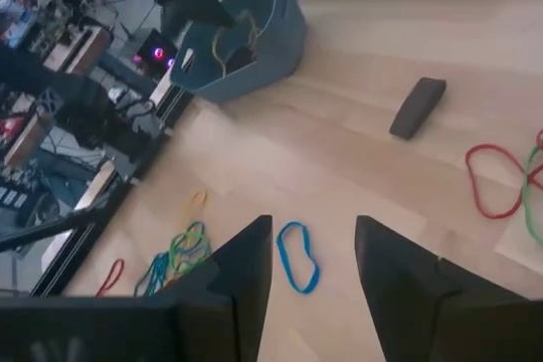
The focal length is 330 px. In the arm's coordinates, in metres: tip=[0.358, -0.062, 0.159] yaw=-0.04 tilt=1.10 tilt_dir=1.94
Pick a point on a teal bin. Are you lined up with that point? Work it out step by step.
Teal bin: pixel (274, 16)
Spot straight below the gripper: (455, 317)
Error right in the image ≈ -0.088 m
Error up in the image ≈ 0.328 m
Image right, in the arm's axes = (cos(yaw), sin(yaw)) = (cos(-0.04), sin(-0.04)) = (0.999, -0.040)
Image up, in the arm's axes = (-sin(yaw), cos(yaw)) = (0.040, 0.999)
Move = error right × image right + error up × image up = -0.088 × (0.999, -0.040) + 0.328 × (0.040, 0.999) = (-0.075, 0.331) m
Target = tip + move = (0.358, -0.062) + (-0.075, 0.331) = (0.283, 0.269) m
Length of the move = √((-0.075)² + 0.331²) = 0.339 m
Lined up (within 0.02 m)? 0.339 ≥ 0.02, so no
